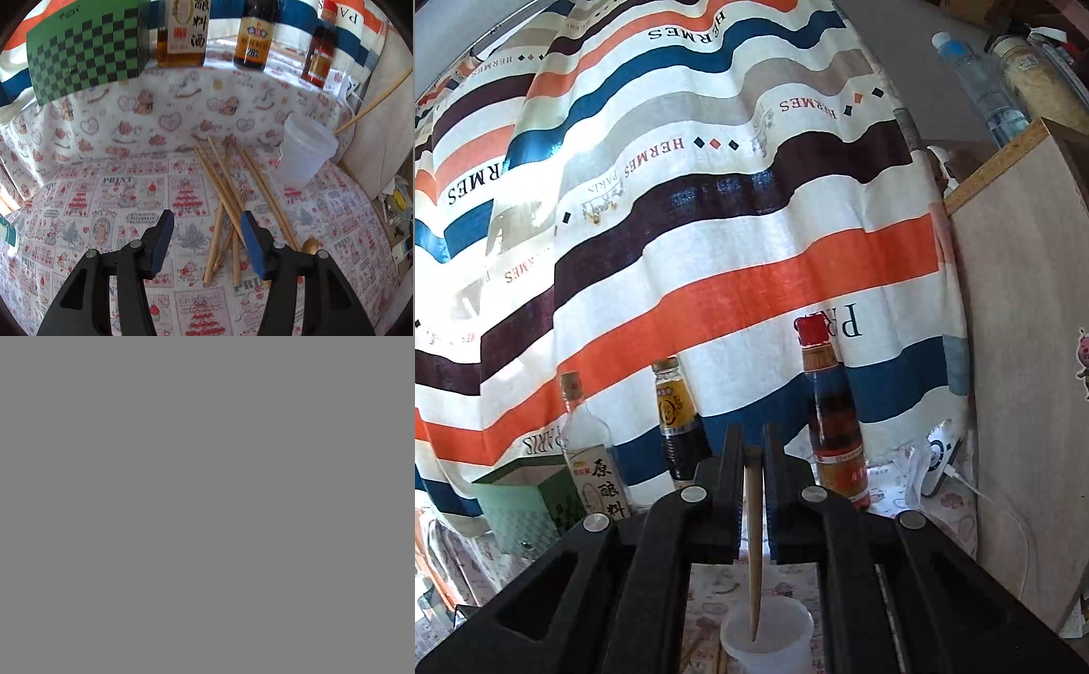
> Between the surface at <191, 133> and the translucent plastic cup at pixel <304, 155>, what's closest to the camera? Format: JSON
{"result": "translucent plastic cup at pixel <304, 155>"}
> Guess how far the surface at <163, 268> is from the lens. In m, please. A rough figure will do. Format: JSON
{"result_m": 0.15}
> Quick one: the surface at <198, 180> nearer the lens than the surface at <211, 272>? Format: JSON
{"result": false}
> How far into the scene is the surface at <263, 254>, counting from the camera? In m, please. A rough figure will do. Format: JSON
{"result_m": 0.07}
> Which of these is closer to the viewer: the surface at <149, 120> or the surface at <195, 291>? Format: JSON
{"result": "surface at <195, 291>"}
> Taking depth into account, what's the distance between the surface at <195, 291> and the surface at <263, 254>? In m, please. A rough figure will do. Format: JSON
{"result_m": 0.11}
